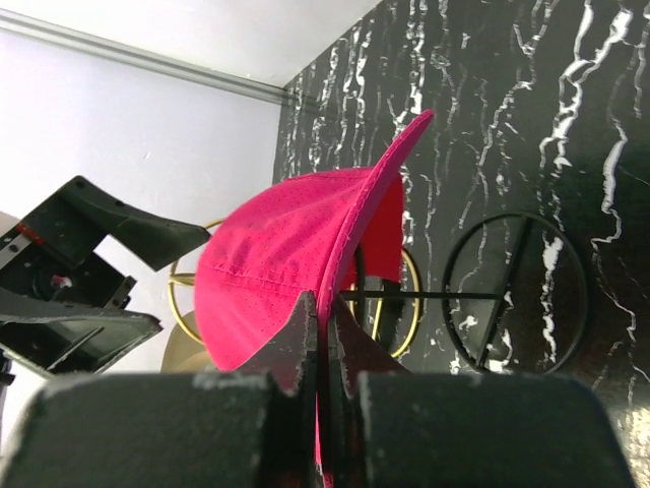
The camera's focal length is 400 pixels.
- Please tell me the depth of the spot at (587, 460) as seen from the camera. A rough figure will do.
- ~3 centimeters.
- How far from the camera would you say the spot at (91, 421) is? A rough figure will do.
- ~3 centimeters.
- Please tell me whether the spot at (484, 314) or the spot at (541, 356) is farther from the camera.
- The spot at (484, 314).
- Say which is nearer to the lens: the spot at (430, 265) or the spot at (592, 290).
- The spot at (592, 290).
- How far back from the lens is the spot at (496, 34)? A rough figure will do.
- ~37 centimeters.
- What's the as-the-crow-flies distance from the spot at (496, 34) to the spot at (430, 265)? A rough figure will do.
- ~23 centimeters.
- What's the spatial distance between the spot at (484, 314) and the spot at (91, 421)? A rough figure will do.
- ~36 centimeters.
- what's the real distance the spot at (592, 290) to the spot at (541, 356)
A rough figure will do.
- ~6 centimeters.
